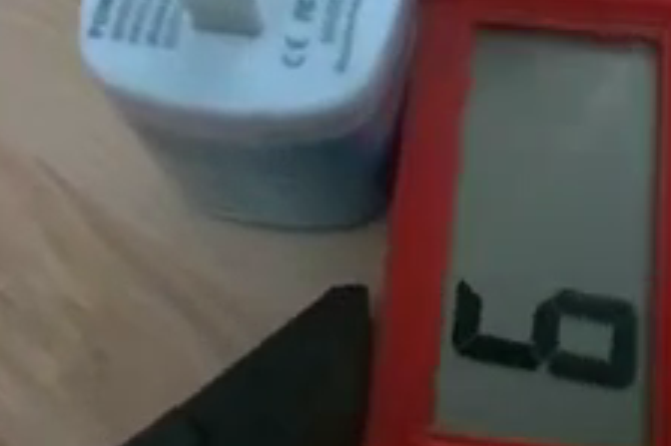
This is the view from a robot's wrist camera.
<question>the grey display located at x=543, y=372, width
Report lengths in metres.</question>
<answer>0.021 metres</answer>
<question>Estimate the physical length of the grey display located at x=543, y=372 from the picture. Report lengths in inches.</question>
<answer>1.7 inches</answer>
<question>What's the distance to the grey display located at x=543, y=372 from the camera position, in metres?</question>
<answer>0.097 metres</answer>
